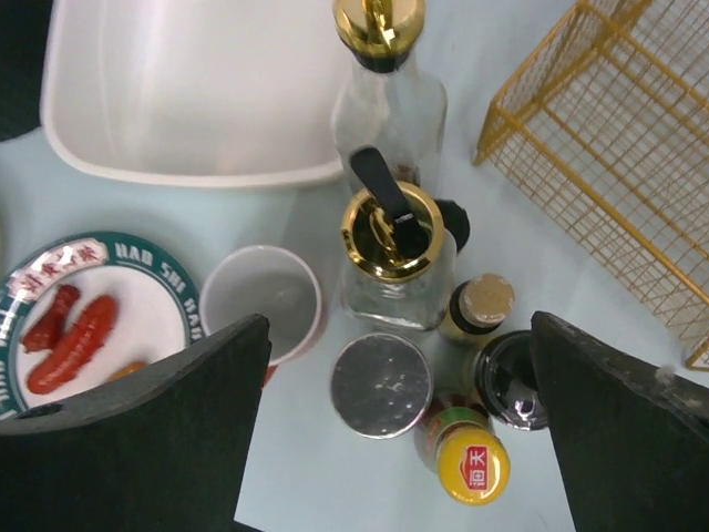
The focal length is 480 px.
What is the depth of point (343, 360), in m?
0.265
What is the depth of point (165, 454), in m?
0.084
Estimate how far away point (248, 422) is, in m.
0.129
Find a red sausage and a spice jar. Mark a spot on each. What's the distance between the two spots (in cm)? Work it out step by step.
Red sausage: at (78, 346), depth ~ 38.8 cm
Spice jar: at (460, 448), depth ~ 21.5 cm
Offset across the image ~ 29.2 cm
Depth offset = 38.8 - 21.5 = 17.3 cm
Straight-line distance = sqrt(offset across the image**2 + depth offset**2) = sqrt(29.2**2 + 17.3**2) = 33.9 cm
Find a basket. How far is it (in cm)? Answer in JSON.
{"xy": [675, 128], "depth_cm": 42.9}
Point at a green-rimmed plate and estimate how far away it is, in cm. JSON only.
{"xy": [111, 263], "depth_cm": 42.0}
